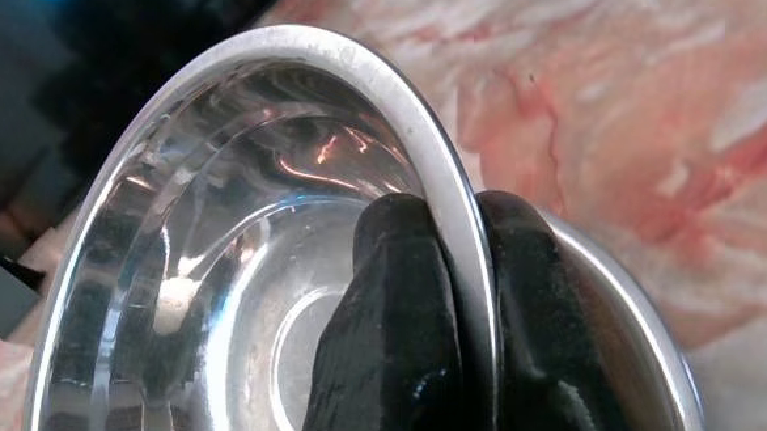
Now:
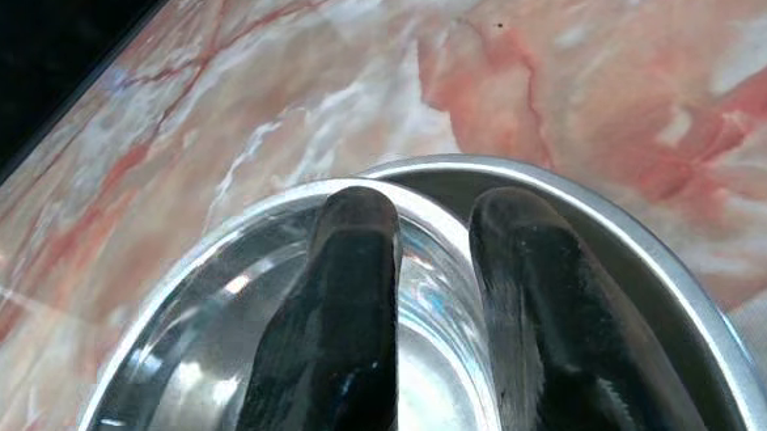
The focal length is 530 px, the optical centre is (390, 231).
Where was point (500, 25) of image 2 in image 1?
[532, 77]
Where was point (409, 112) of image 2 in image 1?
hidden
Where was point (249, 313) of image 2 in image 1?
hidden
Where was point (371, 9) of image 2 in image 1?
[420, 56]
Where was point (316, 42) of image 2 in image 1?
hidden
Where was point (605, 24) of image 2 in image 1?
[623, 81]
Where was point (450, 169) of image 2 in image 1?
hidden
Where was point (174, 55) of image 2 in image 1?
hidden
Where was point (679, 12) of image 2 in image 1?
[690, 74]
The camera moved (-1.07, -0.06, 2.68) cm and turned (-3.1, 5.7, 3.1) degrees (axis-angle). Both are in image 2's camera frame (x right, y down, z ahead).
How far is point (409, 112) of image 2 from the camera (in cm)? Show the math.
In image 1: hidden, so can't triangulate
Depth by eye ≈ 25.3 cm
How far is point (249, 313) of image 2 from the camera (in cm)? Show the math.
In image 1: hidden, so can't triangulate
Depth by eye ≈ 17.9 cm
